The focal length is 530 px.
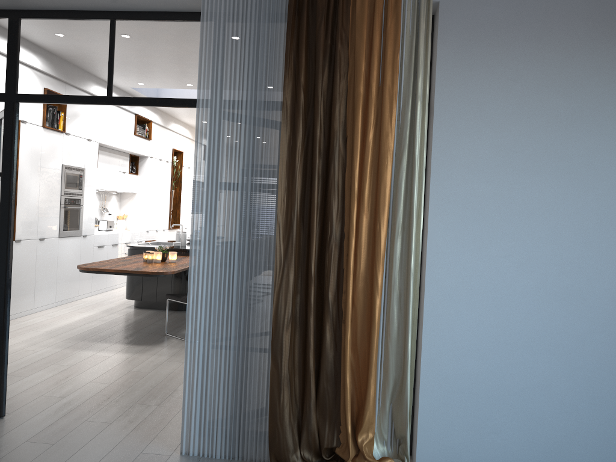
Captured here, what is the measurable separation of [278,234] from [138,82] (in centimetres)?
144

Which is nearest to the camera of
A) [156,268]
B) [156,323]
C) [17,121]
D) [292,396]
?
[292,396]

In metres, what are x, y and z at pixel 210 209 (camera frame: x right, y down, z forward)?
(-0.57, -0.05, 3.15)

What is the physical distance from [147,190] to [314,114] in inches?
314

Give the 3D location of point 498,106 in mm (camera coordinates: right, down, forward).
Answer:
(1079, -627, 3014)

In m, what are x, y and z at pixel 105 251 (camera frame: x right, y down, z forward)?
(-3.30, 0.57, 8.69)

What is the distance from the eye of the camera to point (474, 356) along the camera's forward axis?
3.03 m

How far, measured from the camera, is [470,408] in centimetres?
303

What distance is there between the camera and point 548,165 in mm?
2989

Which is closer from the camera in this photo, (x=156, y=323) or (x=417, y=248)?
(x=417, y=248)

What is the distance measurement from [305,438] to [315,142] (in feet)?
5.35

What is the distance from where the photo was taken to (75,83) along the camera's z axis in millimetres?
3488

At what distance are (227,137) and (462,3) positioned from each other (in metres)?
1.54

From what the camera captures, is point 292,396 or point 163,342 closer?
point 292,396

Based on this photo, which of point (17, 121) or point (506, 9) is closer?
point (506, 9)

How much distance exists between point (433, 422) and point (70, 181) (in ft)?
21.6

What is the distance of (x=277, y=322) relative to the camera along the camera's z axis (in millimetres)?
2915

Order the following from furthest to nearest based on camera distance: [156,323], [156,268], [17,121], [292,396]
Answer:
1. [156,323]
2. [156,268]
3. [17,121]
4. [292,396]

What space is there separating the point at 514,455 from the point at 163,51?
10.6 feet

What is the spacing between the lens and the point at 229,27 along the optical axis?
3.12 meters

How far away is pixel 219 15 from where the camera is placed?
10.3 feet

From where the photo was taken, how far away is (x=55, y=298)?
7.31 meters

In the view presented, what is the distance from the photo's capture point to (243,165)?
3.13m
